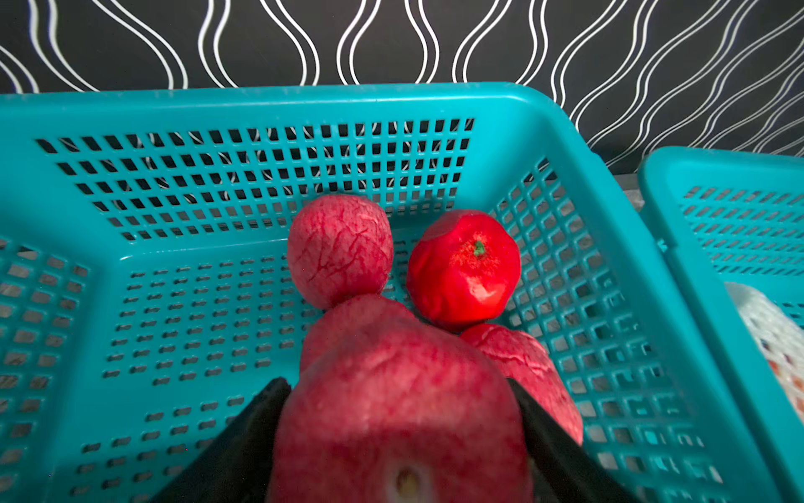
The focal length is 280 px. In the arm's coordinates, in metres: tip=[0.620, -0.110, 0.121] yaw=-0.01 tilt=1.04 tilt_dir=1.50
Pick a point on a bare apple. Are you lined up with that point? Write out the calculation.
Bare apple: pixel (400, 418)
Going straight down, the gripper lands at: (396, 396)
Gap right in the picture ≈ -0.003 m
Gap up in the picture ≈ -0.006 m
Picture right, in the arm's axes = (cos(yaw), sin(yaw)) = (cos(-0.01), sin(-0.01)) = (1.000, -0.010)
Picture up, in the arm's axes = (-sin(yaw), cos(yaw)) = (0.010, 1.000)
Move = gap right · picture right + gap up · picture up = -0.003 · (1.000, -0.010) + (-0.006) · (0.010, 1.000) = (-0.003, -0.006) m
Target = tip + move = (0.620, -0.110) + (-0.003, -0.006) = (0.617, -0.116) m
Distance to move = √((-0.003)² + (-0.006)²) = 0.007 m
Lined up (within 0.02 m)? 0.007 < 0.02, so yes
